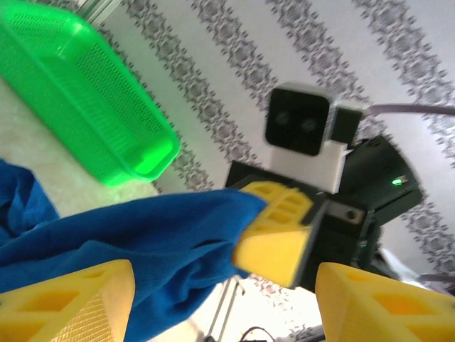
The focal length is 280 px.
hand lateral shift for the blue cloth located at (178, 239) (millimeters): 22 left
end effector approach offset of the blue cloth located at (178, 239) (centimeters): 4
